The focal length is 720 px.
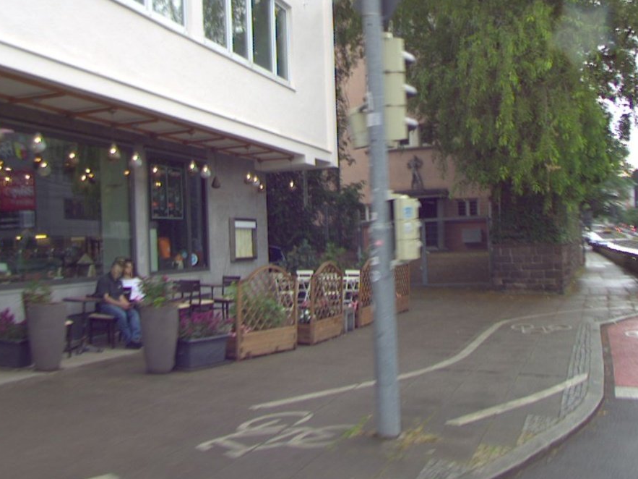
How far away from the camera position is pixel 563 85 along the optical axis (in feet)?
55.7

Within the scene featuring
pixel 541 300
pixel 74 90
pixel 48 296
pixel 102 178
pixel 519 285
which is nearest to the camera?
pixel 74 90

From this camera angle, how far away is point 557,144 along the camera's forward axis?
57.1ft

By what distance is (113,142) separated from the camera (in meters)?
9.75

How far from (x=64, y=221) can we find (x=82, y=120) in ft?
18.6

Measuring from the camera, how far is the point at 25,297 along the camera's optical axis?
8.47 metres

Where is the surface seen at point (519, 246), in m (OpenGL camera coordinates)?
(5.53, -0.18, -20.17)

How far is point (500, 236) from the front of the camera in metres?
20.4

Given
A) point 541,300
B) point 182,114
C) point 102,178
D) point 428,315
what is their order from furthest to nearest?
point 541,300 → point 428,315 → point 102,178 → point 182,114

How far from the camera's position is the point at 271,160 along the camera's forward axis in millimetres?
16525

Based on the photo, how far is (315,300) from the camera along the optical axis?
10.7m

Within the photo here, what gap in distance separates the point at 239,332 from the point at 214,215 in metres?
5.73

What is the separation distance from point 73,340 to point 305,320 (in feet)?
11.3

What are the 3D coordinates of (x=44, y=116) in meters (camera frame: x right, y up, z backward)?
(-3.88, 1.67, -9.95)

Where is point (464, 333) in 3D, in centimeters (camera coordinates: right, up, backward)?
(233, -144, -1167)

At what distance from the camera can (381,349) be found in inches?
393

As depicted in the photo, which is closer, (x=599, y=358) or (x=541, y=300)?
(x=599, y=358)

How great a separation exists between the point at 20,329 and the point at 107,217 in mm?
3944

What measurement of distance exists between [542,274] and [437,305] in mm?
4775

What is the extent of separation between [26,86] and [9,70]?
78 centimetres

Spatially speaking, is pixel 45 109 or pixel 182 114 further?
pixel 182 114

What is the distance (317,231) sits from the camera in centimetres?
2118

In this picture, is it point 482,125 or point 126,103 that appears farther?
point 482,125
